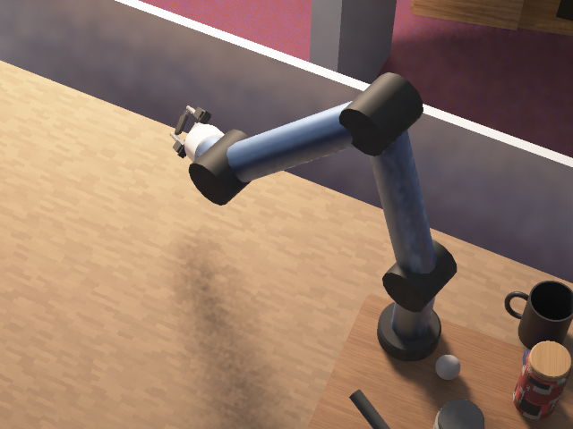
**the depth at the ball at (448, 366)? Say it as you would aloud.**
Two hundred one centimetres.

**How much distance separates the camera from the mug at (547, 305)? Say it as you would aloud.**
Two hundred nine centimetres.

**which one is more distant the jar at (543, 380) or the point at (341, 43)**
The point at (341, 43).

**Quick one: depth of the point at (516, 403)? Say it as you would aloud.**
One hundred ninety-nine centimetres.

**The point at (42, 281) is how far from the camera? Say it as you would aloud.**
Two hundred fourteen centimetres.

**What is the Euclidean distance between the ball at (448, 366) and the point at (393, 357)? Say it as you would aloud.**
Ten centimetres.

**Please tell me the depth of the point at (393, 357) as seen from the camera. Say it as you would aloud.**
Two hundred six centimetres.

